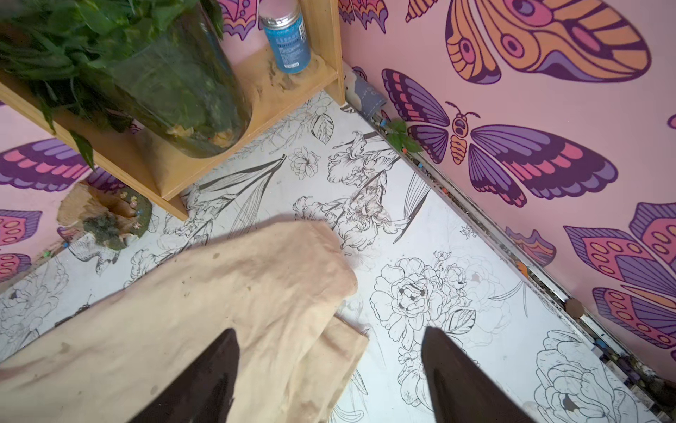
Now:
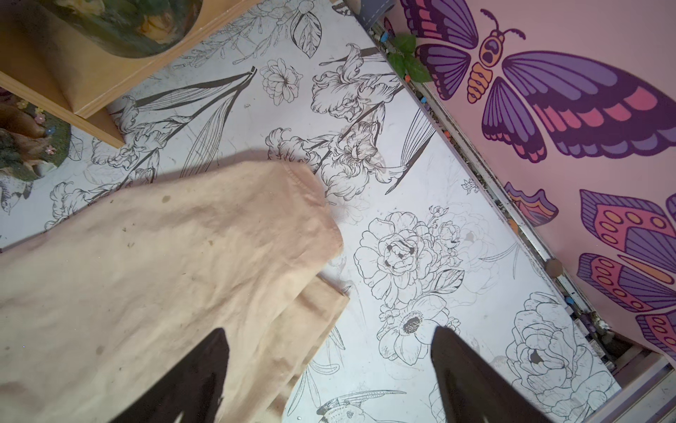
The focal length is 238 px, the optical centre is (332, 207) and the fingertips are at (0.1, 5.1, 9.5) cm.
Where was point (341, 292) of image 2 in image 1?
[360, 333]
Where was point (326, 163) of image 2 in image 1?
[342, 221]
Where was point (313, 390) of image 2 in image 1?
out of view
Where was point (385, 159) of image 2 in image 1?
[390, 214]
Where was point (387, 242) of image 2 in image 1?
[399, 286]
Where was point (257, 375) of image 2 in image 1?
[287, 420]
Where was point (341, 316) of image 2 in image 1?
[362, 358]
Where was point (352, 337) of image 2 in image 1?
[374, 380]
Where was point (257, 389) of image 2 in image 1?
out of view
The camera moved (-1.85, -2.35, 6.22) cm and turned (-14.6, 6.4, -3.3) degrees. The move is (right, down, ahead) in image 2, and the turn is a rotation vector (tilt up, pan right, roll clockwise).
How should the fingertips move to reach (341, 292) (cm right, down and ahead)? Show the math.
In image 1: (360, 333)
Lens distortion: small, but non-square pixels can throw off triangulation
Depth ≈ 30.0 cm
Right of the camera ≈ 1.1 cm
Down from the camera ≈ 10.0 cm
From the fingertips = (right, down, depth) - fingertips = (1.1, 10.0, 30.0) - (0.1, 5.1, 9.5) = (1.0, 4.9, 20.5) cm
Between the fingers? no
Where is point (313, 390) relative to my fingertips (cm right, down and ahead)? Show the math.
In image 1: out of view, so can't triangulate
Depth ≈ 29.0 cm
Right of the camera ≈ -2.3 cm
Down from the camera ≈ 20.9 cm
From the fingertips = (right, down, depth) - fingertips = (-2.3, 20.9, 29.0) - (0.1, 5.1, 9.5) = (-2.4, 15.8, 19.5) cm
Between the fingers? no
